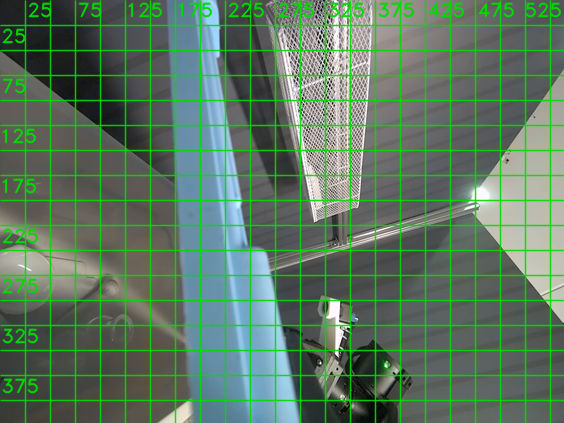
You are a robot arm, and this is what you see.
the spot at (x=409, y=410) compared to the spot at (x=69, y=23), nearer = The spot at (x=69, y=23).
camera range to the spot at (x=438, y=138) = 624 millimetres.
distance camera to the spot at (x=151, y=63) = 365 millimetres.
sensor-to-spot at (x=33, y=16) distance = 294 millimetres.
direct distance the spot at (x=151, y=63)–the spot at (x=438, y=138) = 655 millimetres.
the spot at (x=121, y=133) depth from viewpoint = 439 millimetres.
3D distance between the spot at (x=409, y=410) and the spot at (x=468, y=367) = 201 millimetres.
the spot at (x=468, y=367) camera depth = 696 millimetres.
